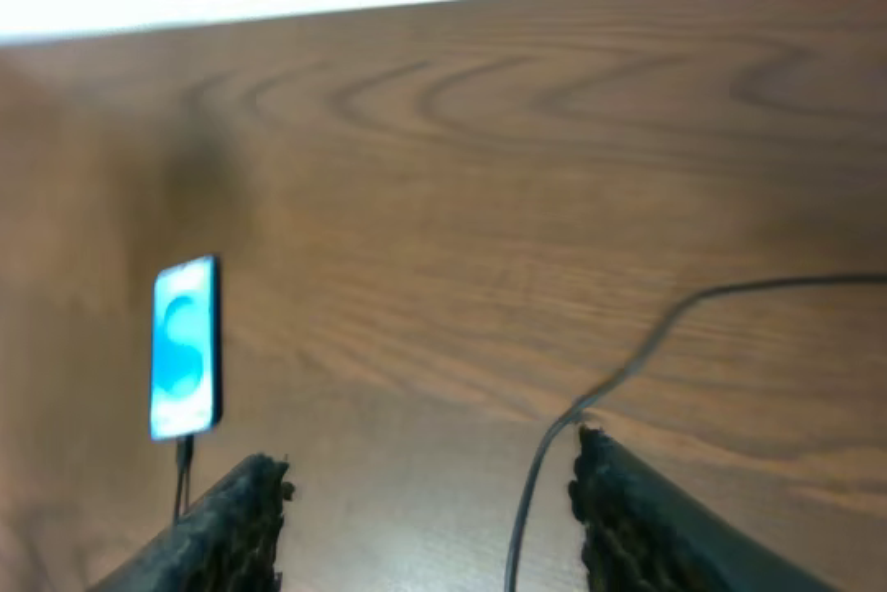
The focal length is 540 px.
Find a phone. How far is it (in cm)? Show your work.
Position in the image: (186, 329)
Edge pixels: (185, 263), (185, 434)
Apparent size = 434 − 263 = 171 px
True size ≈ 15.9 cm
Distance from the camera = focal length × true size ÷ apparent size = 540 × 15.9 ÷ 171 = 50.2 cm
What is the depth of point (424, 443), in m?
0.384
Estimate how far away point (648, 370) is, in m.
0.341
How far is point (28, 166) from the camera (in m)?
0.674
